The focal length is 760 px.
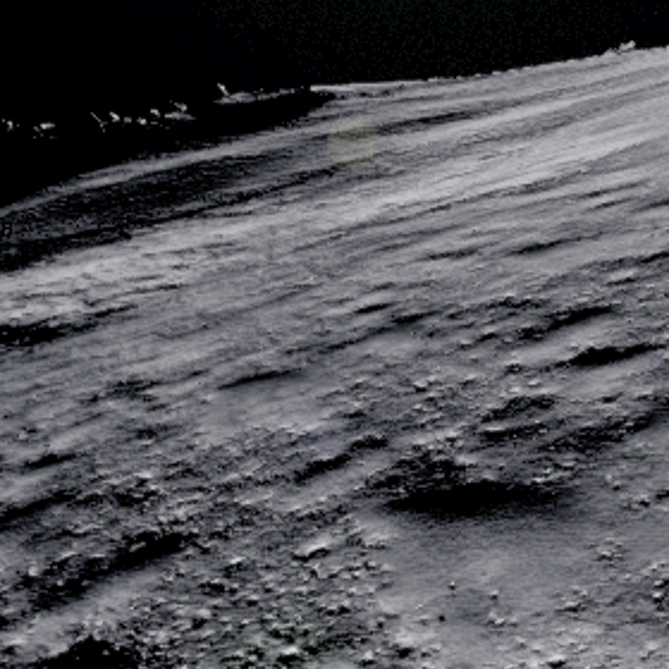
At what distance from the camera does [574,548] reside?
155 inches

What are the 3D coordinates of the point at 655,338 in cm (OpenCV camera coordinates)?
(247, 1, 589)

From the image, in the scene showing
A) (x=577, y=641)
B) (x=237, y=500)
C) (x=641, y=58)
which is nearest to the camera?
(x=577, y=641)

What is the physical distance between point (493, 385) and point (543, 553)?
2.23m

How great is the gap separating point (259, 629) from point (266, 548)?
0.78 m

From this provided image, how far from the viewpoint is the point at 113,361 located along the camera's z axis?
11.9 m

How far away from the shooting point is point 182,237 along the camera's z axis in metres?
28.3

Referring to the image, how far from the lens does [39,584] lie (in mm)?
5750

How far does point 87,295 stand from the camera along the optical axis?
2180 cm

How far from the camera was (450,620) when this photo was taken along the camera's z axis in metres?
3.77

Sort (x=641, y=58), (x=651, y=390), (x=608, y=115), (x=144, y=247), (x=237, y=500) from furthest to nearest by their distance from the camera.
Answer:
(x=641, y=58)
(x=144, y=247)
(x=608, y=115)
(x=237, y=500)
(x=651, y=390)

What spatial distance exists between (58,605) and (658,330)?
4.81 metres

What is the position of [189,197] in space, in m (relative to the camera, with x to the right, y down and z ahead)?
(-7.92, -7.64, 41.33)

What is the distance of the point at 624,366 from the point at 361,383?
2.45m

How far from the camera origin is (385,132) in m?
47.9

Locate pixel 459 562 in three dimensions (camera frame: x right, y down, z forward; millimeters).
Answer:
(660, 1180, 4151)

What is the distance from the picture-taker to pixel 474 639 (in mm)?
3599

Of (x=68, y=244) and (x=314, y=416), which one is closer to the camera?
(x=314, y=416)

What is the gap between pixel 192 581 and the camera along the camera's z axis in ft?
16.3

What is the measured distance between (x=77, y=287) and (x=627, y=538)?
21648mm

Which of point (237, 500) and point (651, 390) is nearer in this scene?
point (651, 390)

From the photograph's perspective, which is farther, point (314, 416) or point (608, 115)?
point (608, 115)

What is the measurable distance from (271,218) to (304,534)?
73.5 ft
